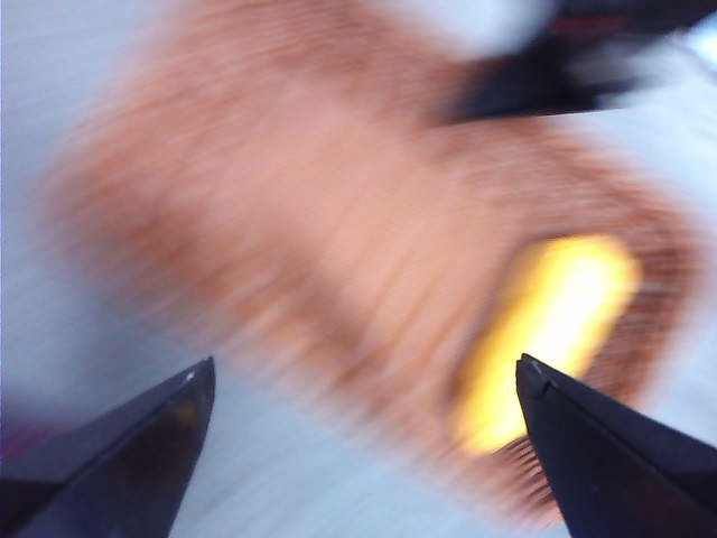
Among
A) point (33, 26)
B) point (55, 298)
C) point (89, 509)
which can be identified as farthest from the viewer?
point (33, 26)

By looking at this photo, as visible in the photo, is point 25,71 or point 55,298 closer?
point 55,298

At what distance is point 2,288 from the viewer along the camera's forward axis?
347mm

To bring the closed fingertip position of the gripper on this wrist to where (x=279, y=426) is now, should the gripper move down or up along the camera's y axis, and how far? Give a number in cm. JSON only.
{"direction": "down", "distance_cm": 8.2}

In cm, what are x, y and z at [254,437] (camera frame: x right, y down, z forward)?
(-7.6, 11.4, 34.8)

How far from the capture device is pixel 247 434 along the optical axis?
347mm

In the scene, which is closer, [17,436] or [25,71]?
[17,436]

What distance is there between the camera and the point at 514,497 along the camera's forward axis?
1.207 ft

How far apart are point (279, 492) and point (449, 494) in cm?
11.9

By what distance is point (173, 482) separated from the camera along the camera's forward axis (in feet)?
0.315

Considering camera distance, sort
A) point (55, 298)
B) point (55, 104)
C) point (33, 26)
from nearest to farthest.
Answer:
point (55, 298) < point (55, 104) < point (33, 26)

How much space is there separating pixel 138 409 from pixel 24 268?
331 millimetres

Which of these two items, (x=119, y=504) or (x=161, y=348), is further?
(x=161, y=348)

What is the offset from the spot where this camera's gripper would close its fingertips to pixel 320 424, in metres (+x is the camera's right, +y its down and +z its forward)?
(-0.033, 0.083, 0.228)

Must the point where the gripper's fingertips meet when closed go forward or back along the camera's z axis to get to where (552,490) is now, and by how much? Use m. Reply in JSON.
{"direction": "back", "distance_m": 0.031}

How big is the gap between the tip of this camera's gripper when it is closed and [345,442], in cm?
24.6

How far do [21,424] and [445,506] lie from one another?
279 mm

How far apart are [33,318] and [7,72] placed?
0.244 m

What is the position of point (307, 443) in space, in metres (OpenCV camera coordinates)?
(-0.041, 0.120, 0.354)

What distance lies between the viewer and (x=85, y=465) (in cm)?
6.7

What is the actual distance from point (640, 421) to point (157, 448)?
8.2cm

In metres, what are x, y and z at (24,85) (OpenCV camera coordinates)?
(-0.295, -0.159, 0.438)

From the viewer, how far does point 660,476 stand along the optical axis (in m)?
0.068

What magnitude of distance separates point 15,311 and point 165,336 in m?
0.098

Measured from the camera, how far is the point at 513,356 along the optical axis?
35.5cm

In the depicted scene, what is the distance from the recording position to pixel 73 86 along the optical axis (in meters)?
0.447

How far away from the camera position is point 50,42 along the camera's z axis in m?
0.466
